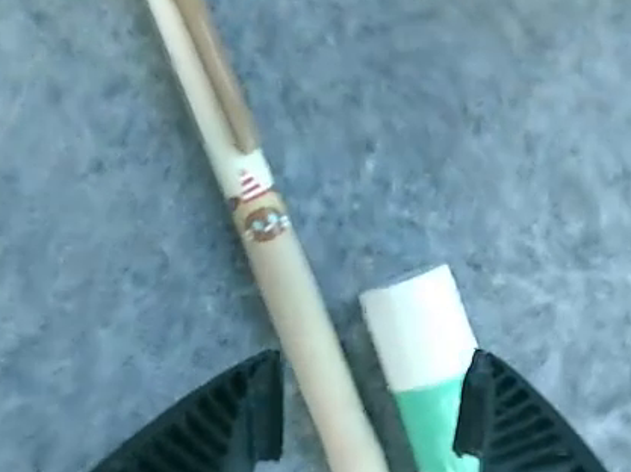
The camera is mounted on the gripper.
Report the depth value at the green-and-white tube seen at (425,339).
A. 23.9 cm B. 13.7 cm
B

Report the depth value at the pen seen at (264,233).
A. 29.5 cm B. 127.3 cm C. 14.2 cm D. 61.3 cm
C

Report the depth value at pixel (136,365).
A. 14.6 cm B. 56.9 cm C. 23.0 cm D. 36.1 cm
A

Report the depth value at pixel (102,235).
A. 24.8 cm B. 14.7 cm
B

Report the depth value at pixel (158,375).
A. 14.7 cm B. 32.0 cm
A

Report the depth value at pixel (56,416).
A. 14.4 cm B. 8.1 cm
A

